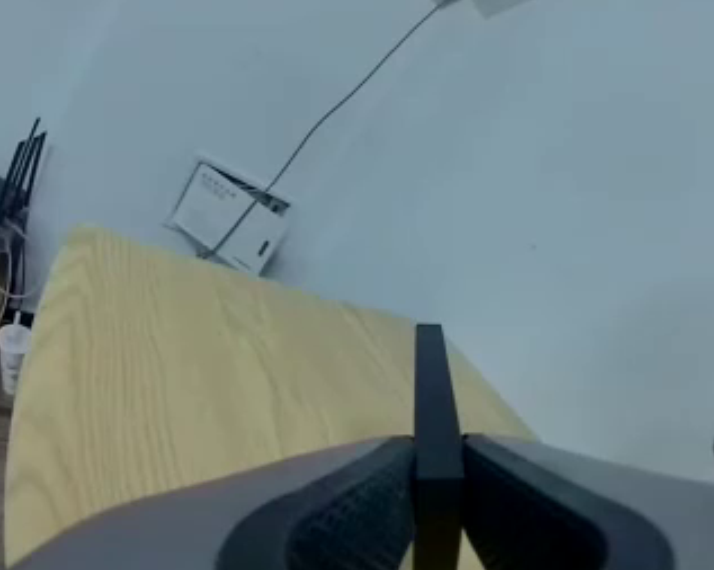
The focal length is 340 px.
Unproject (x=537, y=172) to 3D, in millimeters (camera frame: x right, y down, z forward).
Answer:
(349, -223, 581)

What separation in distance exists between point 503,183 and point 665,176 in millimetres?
313

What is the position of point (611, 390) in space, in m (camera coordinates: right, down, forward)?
(0.380, 0.172, 0.418)

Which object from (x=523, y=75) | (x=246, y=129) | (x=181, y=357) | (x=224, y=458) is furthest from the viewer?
(x=246, y=129)

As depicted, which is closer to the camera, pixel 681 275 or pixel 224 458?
pixel 224 458

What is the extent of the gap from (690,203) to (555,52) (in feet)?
1.59

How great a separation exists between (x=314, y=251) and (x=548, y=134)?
2.338 ft

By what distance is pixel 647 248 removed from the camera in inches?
16.33

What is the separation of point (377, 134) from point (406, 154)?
5.86 inches

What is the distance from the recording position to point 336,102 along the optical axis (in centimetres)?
86.8

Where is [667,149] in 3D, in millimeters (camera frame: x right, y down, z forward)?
(526, -234, 404)

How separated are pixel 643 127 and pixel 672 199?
160 millimetres

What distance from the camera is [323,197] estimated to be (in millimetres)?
996

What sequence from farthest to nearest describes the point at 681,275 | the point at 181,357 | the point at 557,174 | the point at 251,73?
the point at 251,73, the point at 557,174, the point at 681,275, the point at 181,357

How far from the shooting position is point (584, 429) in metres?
0.43

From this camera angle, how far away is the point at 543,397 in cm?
49.3

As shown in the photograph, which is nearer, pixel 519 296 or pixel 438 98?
pixel 519 296

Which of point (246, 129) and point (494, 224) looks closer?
point (494, 224)

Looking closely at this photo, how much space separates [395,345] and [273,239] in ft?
1.71

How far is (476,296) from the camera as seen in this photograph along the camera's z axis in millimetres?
626

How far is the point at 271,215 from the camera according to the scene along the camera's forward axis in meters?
0.87

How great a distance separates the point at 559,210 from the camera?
1.757ft

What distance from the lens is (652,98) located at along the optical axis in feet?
1.41
